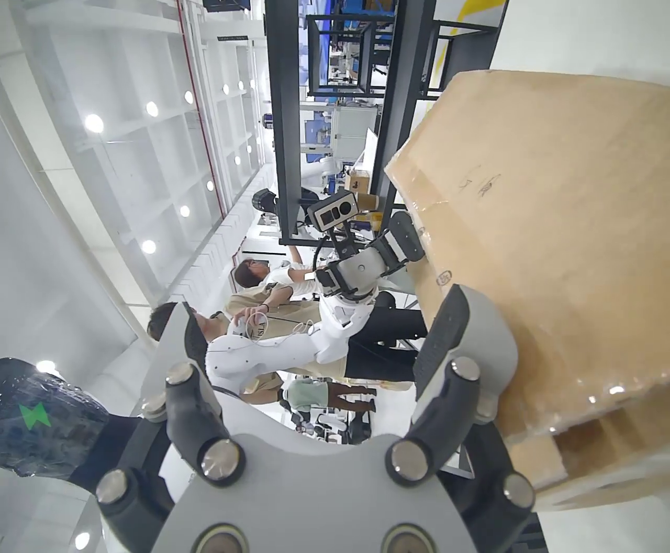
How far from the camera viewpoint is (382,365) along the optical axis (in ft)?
3.159

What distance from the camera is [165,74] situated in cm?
350.9

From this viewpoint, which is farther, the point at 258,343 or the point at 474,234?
the point at 258,343

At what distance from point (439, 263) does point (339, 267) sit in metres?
0.185

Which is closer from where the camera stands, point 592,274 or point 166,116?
point 592,274

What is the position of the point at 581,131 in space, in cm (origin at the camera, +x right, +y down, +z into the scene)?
(11.7, -6.6, 10.6)

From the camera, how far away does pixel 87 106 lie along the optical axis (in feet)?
8.219

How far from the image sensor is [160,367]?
83 millimetres

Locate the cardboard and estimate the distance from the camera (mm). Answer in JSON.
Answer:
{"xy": [549, 220], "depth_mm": 102}

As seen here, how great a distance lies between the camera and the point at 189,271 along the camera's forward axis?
3990mm

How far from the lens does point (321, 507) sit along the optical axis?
0.051 metres

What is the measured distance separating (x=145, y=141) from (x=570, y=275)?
4.547m

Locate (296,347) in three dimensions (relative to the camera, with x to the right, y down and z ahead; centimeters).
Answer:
(-8.6, 19.0, 64.9)

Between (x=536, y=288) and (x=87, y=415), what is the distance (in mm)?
602

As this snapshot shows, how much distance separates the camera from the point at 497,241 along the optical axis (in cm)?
11.7

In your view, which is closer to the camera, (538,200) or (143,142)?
(538,200)

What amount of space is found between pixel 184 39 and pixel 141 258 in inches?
140.62

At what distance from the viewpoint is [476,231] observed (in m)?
0.129
